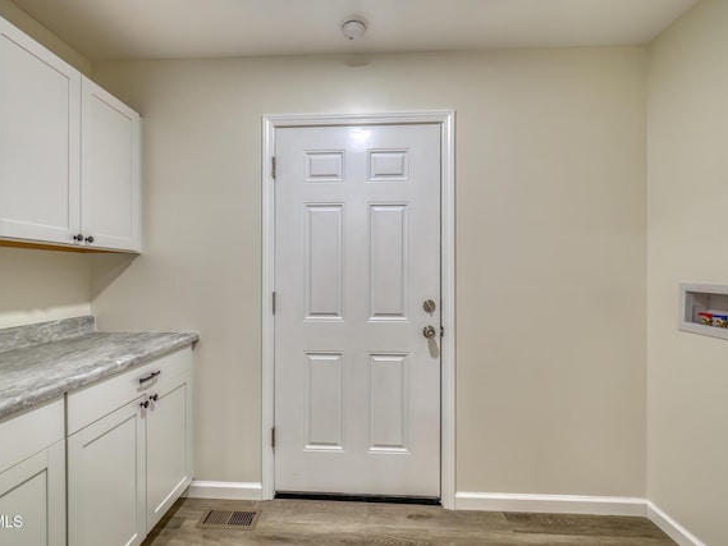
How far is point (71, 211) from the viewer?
164cm

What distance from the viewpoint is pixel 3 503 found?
1.06 m

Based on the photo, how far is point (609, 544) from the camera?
5.98ft

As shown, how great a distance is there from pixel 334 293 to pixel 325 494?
3.70 feet

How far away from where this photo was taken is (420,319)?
6.97 feet

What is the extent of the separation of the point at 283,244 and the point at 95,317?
1.15 m

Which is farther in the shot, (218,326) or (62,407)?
(218,326)

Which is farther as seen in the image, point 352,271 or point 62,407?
point 352,271

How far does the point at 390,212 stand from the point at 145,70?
162cm

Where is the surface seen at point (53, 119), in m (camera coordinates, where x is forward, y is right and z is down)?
(1.55, -1.25, -0.62)

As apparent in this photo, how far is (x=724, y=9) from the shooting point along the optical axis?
63.4 inches

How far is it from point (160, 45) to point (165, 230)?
0.99m

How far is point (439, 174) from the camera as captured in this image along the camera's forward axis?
6.92 feet

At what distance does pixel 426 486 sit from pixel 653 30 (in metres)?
2.63

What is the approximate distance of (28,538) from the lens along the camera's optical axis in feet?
3.75

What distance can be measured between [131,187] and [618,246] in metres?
2.63

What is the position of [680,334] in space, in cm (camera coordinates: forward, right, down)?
(185, 152, 30)

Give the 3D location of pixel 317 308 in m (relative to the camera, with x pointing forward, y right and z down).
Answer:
(2.16, -0.26, 0.20)

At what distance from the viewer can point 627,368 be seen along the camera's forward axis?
205 cm

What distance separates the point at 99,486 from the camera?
143 centimetres

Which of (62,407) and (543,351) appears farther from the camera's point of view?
(543,351)
